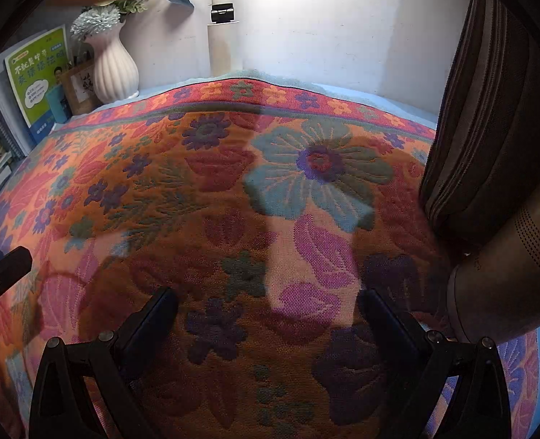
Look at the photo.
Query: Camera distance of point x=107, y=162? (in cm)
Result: 17.9 cm
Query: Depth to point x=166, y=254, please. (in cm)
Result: 11.9 cm
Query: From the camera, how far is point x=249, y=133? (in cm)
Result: 19.3 cm
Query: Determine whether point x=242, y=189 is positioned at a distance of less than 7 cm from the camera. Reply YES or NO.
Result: NO
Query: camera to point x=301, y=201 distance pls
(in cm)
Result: 14.5 cm
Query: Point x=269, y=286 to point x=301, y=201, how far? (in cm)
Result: 6.1 cm
